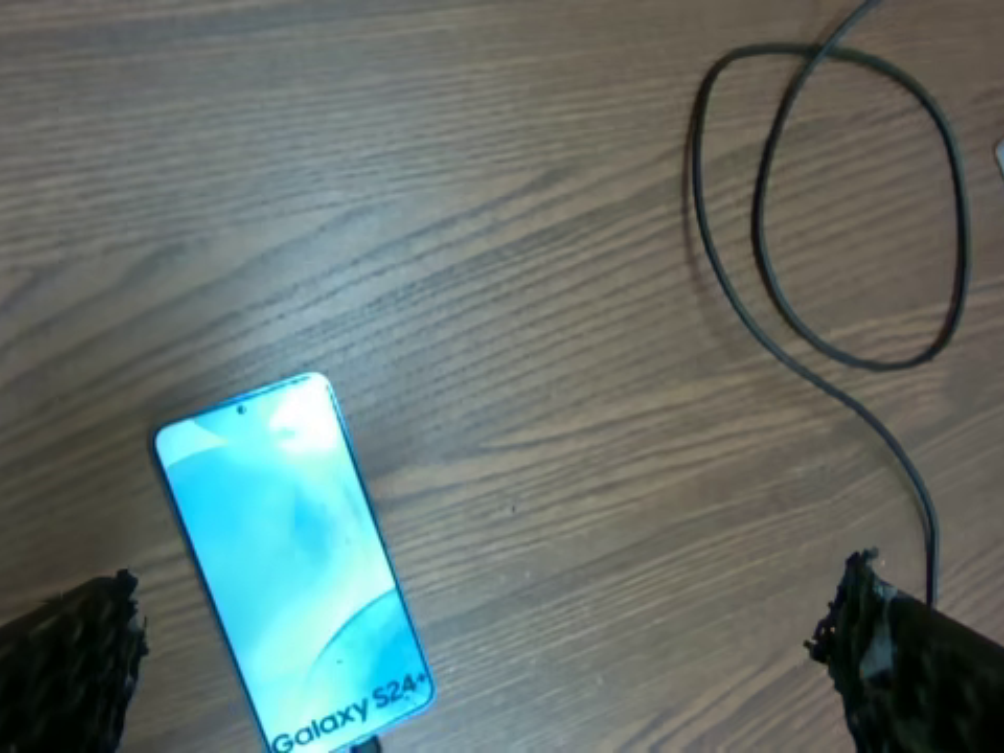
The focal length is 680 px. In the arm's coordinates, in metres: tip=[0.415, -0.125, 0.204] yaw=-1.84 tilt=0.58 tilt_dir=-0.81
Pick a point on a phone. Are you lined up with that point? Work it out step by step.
Phone: pixel (260, 467)
Going straight down, the gripper lands at: (308, 469)
Offset right in the image: about -0.019 m
Offset up in the image: about 0.001 m
Image right, in the arm's axes = (cos(yaw), sin(yaw)) = (cos(-1.84), sin(-1.84)) = (-0.266, -0.964)
Image up, in the arm's axes = (-sin(yaw), cos(yaw)) = (0.964, -0.266)
Move = offset right * image right + offset up * image up = -0.019 * (-0.266, -0.964) + 0.001 * (0.964, -0.266) = (0.006, 0.018) m
New position = tip + move = (0.415, -0.125) + (0.006, 0.018) = (0.421, -0.107) m
Distance to move = sqrt(0.006^2 + 0.018^2) = 0.019 m
Lined up (within 0.02 m)? 0.019 < 0.02, so yes
